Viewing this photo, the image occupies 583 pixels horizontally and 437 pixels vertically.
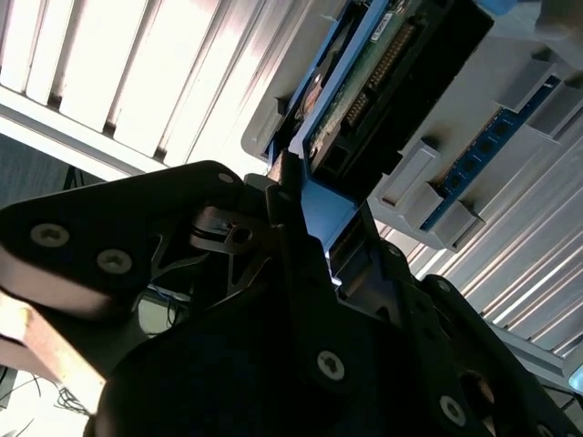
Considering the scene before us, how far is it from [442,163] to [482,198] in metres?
0.054

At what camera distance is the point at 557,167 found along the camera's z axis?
29.3 centimetres

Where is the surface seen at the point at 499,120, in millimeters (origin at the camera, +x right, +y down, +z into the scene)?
(152, -70, 259)

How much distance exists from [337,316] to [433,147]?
0.231 m

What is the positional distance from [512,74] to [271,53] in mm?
168

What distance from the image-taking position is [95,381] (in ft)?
0.194

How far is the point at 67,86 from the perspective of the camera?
9.72 inches

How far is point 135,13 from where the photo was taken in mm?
226

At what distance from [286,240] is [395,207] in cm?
21.8

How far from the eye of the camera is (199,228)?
0.341 feet

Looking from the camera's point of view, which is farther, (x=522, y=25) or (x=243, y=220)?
(x=522, y=25)

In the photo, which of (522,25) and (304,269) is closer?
(304,269)

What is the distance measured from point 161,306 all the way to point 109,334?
121.6cm

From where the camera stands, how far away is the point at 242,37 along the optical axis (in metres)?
0.237

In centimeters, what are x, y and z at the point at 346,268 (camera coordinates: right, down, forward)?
(2.0, 1.8, 12.8)

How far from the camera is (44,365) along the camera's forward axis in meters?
0.071

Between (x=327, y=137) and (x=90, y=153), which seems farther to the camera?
(x=90, y=153)

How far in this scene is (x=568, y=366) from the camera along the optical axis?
0.388 m

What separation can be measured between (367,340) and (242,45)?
219 millimetres

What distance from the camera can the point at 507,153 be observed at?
0.281 metres

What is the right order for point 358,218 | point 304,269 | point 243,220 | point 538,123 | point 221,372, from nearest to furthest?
point 221,372
point 304,269
point 243,220
point 358,218
point 538,123

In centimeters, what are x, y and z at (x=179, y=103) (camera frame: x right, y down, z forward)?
(-7.9, -8.1, 25.7)

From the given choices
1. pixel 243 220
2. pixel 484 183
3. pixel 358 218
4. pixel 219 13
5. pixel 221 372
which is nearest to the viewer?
pixel 221 372
